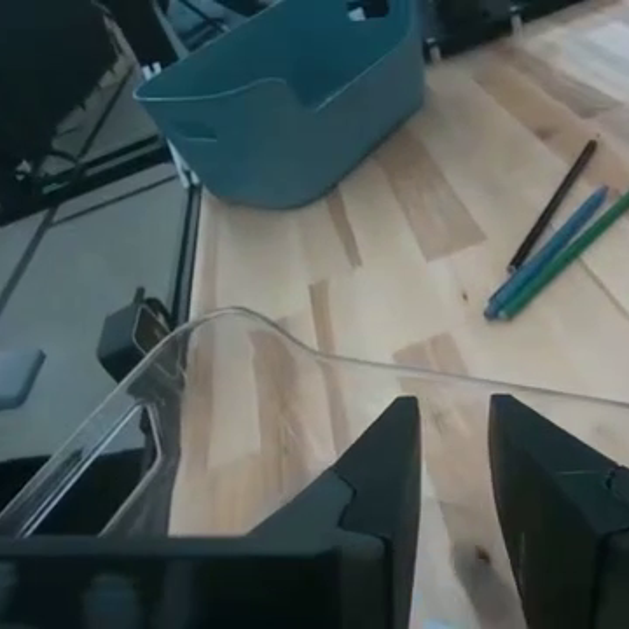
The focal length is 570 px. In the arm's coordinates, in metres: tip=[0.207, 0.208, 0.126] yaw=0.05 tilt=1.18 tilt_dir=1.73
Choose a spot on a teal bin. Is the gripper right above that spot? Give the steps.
Teal bin: pixel (280, 103)
Where the gripper would land: below the picture
Offset right in the picture ~ -0.129 m
Offset up in the picture ~ 0.369 m
Picture right, in the arm's axes = (cos(yaw), sin(yaw)) = (cos(0.05), sin(0.05)) = (0.999, 0.050)
Picture up, in the arm's axes = (-sin(yaw), cos(yaw)) = (-0.050, 0.999)
Move = offset right * picture right + offset up * picture up = -0.129 * (0.999, 0.050) + 0.369 * (-0.050, 0.999) = (-0.147, 0.362) m
Goal = tip + move = (0.207, 0.208) + (-0.147, 0.362) = (0.060, 0.570) m
Length of the move = sqrt((-0.147)**2 + 0.362**2) = 0.391 m
Lined up (within 0.02 m)? 0.391 >= 0.02, so no
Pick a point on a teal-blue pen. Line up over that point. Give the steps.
Teal-blue pen: pixel (594, 201)
Where the gripper would land: below the picture
Offset right in the picture ~ 0.087 m
Offset up in the picture ~ 0.278 m
Picture right, in the arm's axes = (cos(yaw), sin(yaw)) = (cos(0.05), sin(0.05)) = (0.999, 0.050)
Picture up, in the arm's axes = (-sin(yaw), cos(yaw)) = (-0.050, 0.999)
Move = offset right * picture right + offset up * picture up = 0.087 * (0.999, 0.050) + 0.278 * (-0.050, 0.999) = (0.073, 0.282) m
Goal = tip + move = (0.207, 0.208) + (0.073, 0.282) = (0.280, 0.490) m
Length of the move = sqrt(0.073**2 + 0.282**2) = 0.291 m
Lined up before the move (within 0.02 m)? 0.291 >= 0.02, so no
